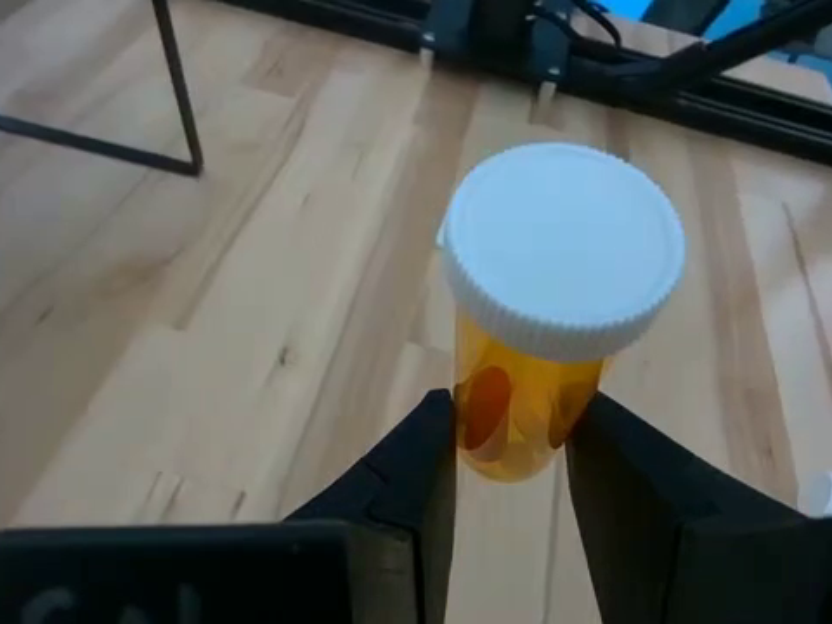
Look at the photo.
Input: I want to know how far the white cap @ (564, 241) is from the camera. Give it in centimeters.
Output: 5.9 cm
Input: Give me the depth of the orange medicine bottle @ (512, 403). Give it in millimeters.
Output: 77 mm
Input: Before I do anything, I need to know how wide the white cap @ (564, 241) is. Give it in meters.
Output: 0.024 m
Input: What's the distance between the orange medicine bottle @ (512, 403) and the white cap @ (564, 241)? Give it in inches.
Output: 1.1 in
